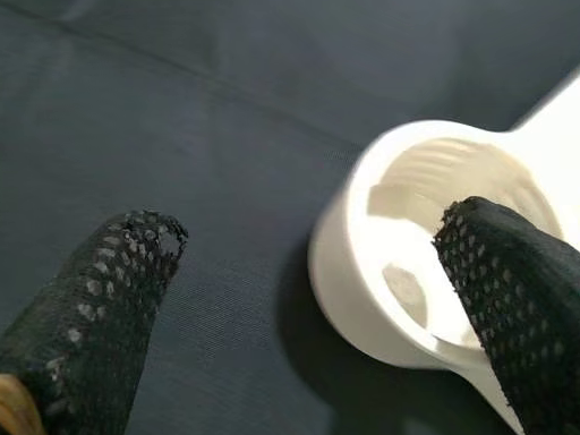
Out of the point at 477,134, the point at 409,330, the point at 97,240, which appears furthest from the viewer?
the point at 477,134

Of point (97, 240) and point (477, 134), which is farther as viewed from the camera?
point (477, 134)

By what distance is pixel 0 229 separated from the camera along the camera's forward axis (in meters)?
0.15

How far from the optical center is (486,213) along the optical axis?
0.284 feet

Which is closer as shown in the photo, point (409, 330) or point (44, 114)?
point (409, 330)

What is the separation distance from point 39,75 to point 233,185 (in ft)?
0.29

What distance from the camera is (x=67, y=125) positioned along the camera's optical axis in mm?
169

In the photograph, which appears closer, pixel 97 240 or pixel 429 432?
pixel 97 240

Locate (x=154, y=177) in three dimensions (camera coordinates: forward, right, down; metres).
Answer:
(0.173, -0.052, -0.015)

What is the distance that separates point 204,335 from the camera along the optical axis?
0.16 meters

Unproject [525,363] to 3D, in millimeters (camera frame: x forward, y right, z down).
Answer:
(69, 34, 21)

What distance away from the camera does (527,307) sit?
0.07m

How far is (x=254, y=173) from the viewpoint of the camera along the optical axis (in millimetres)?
184

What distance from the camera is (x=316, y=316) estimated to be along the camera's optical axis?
6.71 inches

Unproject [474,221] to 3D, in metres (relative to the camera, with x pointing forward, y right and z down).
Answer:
(0.085, 0.034, 0.001)

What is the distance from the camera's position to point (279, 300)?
0.557 ft

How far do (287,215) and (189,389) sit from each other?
73 mm

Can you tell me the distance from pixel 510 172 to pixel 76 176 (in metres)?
0.15

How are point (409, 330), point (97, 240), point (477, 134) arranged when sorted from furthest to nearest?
point (477, 134), point (409, 330), point (97, 240)

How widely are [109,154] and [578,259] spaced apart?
0.503ft

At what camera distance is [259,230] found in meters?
0.18

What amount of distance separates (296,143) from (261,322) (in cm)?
7.6
